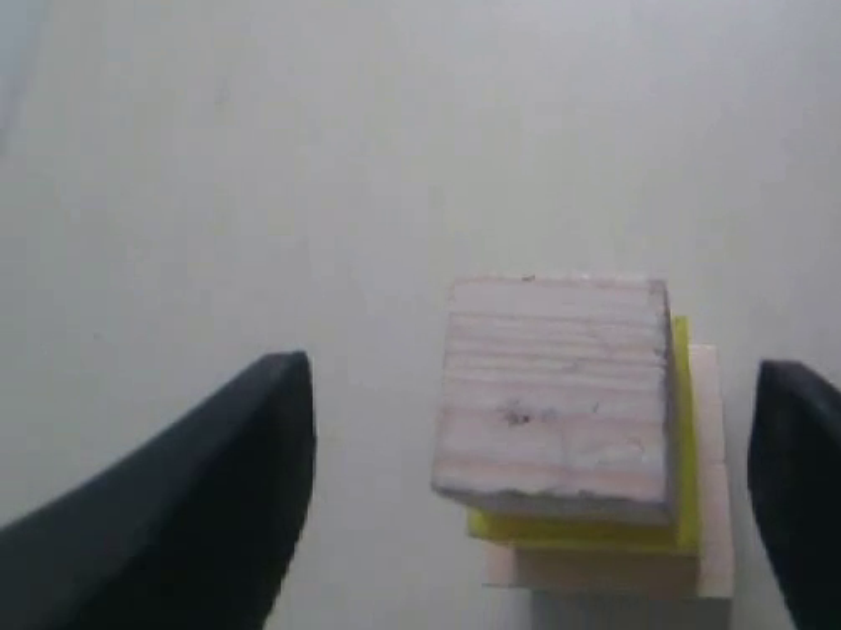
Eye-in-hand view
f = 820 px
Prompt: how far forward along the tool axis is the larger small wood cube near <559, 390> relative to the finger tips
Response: 2 inches

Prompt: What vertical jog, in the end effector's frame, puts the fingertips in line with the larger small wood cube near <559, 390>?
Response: down: 1 inch

